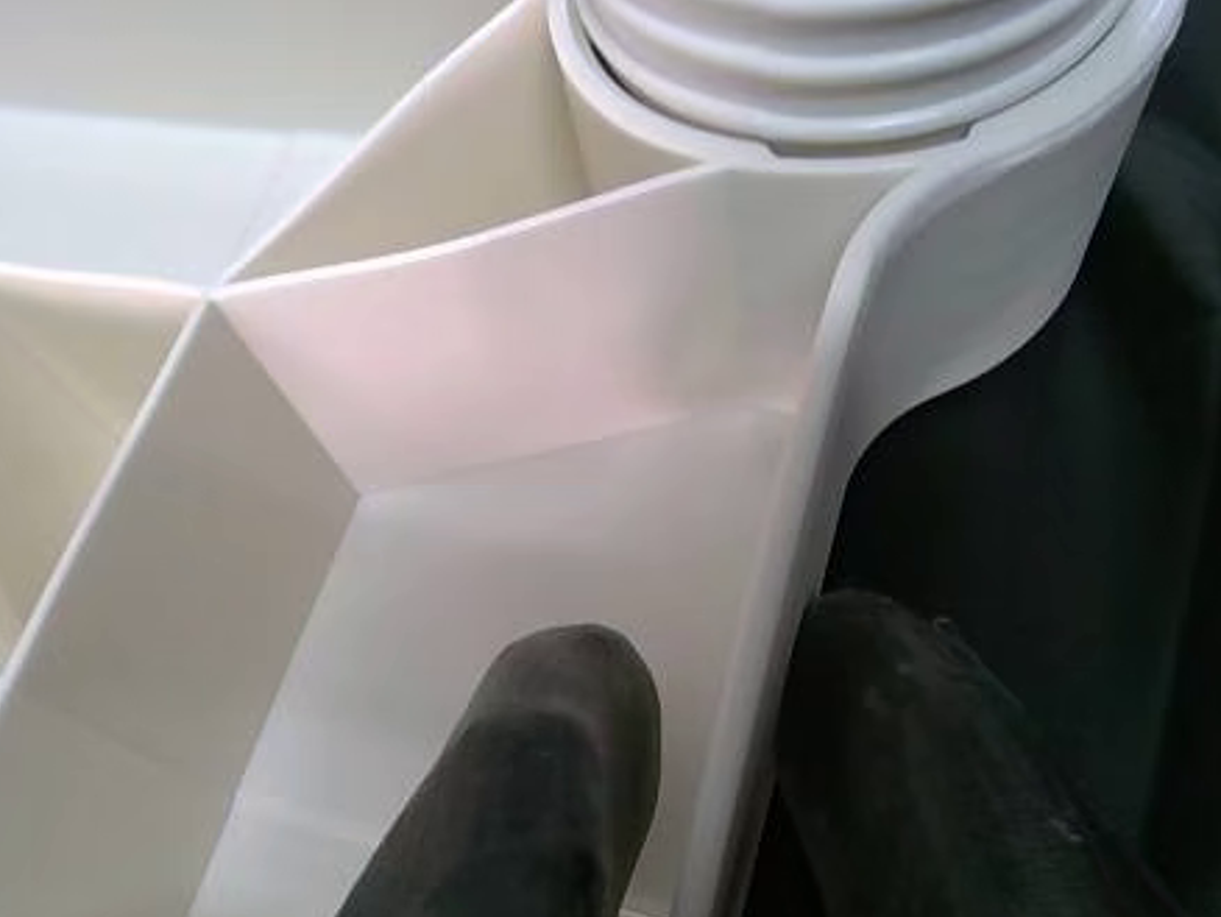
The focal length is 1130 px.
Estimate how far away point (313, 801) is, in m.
0.133
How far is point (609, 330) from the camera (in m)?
0.120
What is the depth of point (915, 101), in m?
0.094
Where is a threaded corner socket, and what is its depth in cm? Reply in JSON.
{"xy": [868, 20], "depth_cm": 8.9}
